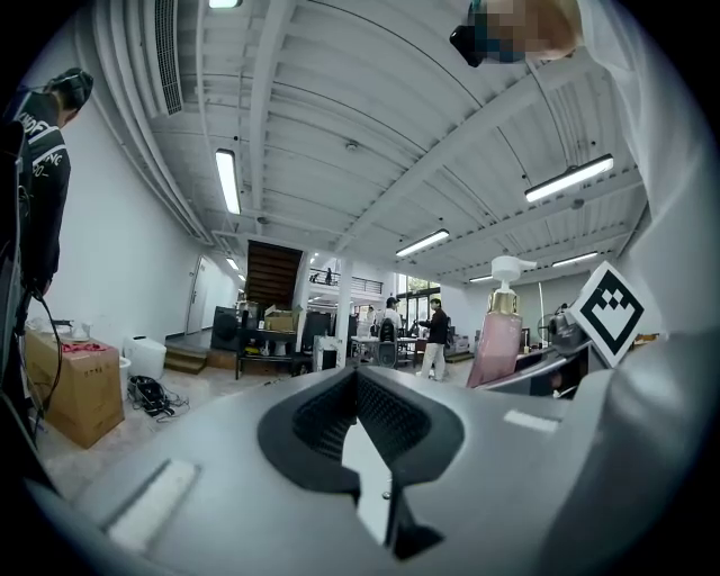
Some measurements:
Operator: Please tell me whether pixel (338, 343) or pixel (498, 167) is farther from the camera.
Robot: Pixel (338, 343).
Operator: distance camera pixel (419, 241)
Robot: 2.65 m.
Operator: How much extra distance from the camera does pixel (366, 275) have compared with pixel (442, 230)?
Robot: 3.31 m.
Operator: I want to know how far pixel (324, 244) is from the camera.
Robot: 3.58 m.
